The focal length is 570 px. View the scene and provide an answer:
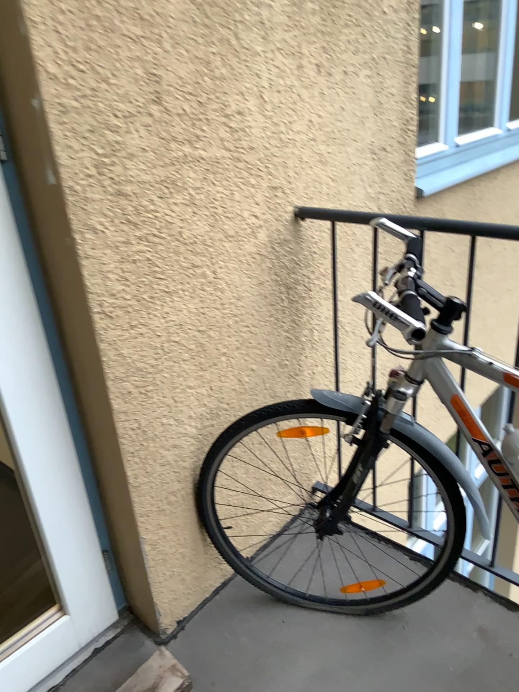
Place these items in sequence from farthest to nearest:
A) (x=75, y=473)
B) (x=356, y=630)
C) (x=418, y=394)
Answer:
(x=418, y=394) → (x=356, y=630) → (x=75, y=473)

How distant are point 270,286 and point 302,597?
880 millimetres

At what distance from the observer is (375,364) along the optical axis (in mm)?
1973

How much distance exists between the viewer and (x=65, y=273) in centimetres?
120

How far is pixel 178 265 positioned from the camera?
1346 millimetres

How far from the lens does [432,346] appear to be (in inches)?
44.8

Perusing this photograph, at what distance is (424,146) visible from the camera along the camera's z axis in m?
2.50

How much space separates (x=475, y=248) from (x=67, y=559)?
1985mm

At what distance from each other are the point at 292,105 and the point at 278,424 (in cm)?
89

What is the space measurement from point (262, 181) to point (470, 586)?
49.3 inches

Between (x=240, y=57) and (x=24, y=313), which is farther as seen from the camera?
(x=240, y=57)

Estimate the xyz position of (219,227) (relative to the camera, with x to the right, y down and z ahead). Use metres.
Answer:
(-0.10, -0.28, 1.42)

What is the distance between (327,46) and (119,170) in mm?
763

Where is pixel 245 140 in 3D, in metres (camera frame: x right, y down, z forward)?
(-0.03, -0.49, 1.43)

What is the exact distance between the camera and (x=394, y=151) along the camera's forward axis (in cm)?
194

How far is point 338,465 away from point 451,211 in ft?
3.67

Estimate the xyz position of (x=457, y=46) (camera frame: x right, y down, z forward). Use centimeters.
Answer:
(87, -128, 252)

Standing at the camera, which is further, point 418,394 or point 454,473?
point 418,394

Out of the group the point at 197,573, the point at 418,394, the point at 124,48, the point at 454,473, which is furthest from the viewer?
the point at 418,394

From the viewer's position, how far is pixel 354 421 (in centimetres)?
138

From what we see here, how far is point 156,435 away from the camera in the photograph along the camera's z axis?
4.61 ft

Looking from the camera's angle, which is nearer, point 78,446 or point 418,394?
point 78,446

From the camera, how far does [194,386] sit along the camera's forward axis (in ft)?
4.85
